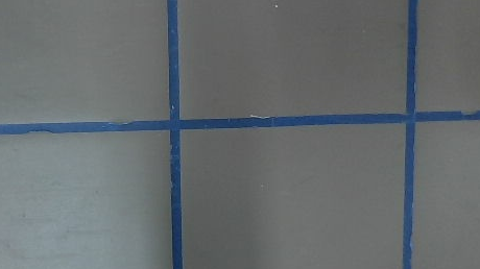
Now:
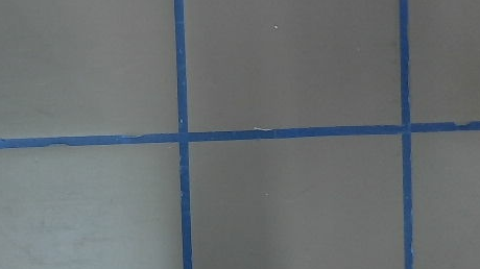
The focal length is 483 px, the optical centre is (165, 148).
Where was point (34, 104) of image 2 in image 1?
[13, 88]
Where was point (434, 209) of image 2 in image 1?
[436, 202]
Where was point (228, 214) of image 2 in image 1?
[220, 206]
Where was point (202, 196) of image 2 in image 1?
[194, 187]
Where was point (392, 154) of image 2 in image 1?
[395, 145]
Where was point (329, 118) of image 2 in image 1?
[330, 105]
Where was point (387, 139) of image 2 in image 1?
[391, 128]
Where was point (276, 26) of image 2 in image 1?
[275, 5]
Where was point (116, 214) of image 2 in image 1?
[102, 206]
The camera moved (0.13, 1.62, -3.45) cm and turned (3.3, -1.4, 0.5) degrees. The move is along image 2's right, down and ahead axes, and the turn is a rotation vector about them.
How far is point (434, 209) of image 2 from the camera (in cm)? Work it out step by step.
Match in image 1: (436, 202)
Lens distortion: small
Without the rotation = (436, 202) rotated by (-3.3, 1.4, -0.5) degrees = (455, 229)
Shift in x = 455 − 434 = 21 px
Pixels from centre = 455 − 165 = 290 px
Depth = (focal length × move right − pixels from centre × move ahead) ÷ shift = (483 × 0.13 − 290 × (-3.45)) ÷ 21 = (62.79 − (-1000.5)) ÷ 21 = 1063.29 ÷ 21 = 50.6 cm
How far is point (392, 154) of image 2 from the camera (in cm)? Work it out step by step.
Match in image 1: (395, 145)
Lens distortion: small
Without the rotation = (395, 145) rotated by (-3.3, 1.4, -0.5) degrees = (410, 171)
Shift in x = 410 − 392 = 18 px
Pixels from centre = 410 − 165 = 245 px
Depth = (focal length × move right − pixels from centre × move ahead) ÷ shift = (483 × 0.13 − 245 × (-3.45)) ÷ 18 = (62.79 − (-845.25)) ÷ 18 = 908.04 ÷ 18 = 50.4 cm
